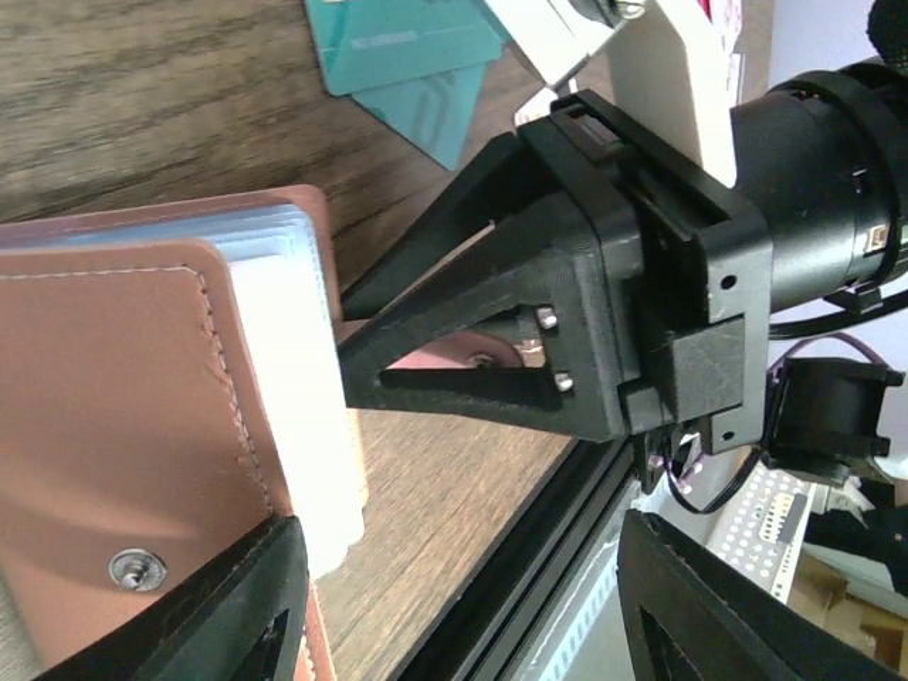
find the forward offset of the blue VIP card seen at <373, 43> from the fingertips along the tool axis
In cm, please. approximately 11.6 centimetres
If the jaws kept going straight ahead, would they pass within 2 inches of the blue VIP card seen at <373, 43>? no
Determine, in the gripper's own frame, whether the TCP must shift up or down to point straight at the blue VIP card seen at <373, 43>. up
